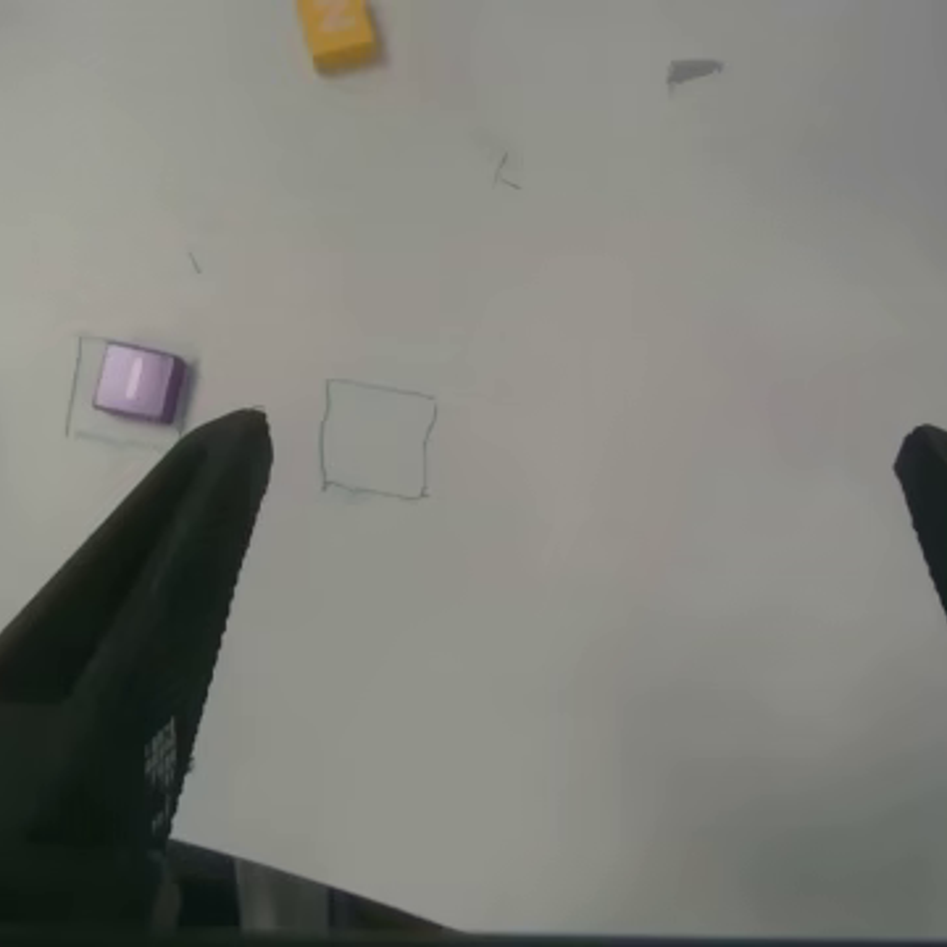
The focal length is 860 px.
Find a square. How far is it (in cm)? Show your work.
Position in the image: (380, 419)
Opposite edges: (321, 432), (428, 446)
Span in pixels = √((428 - 321)² + (446 - 432)²) = 108 px
True span ≈ 4.8 cm
Depth = focal length × true span / span in pixels = 860 × 4.8 / 108 = 38.2 cm
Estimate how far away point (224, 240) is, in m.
0.38
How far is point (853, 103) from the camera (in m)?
0.41
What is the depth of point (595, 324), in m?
0.40
